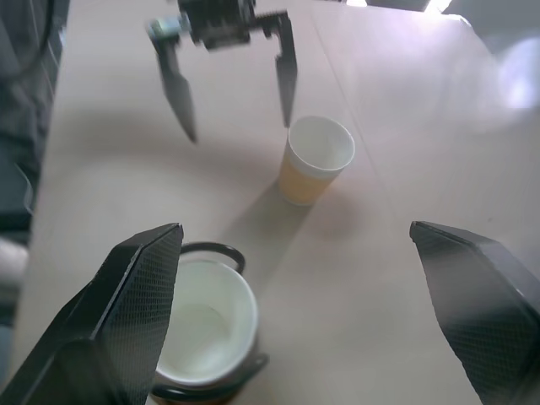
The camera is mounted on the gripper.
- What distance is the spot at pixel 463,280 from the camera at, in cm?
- The camera is 7.7 centimetres from the spot at pixel 463,280.
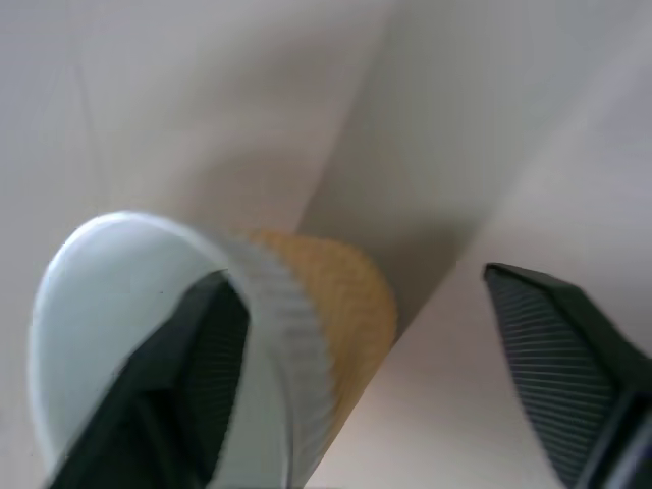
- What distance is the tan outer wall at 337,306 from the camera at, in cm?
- The camera is 10.7 centimetres from the tan outer wall at 337,306.
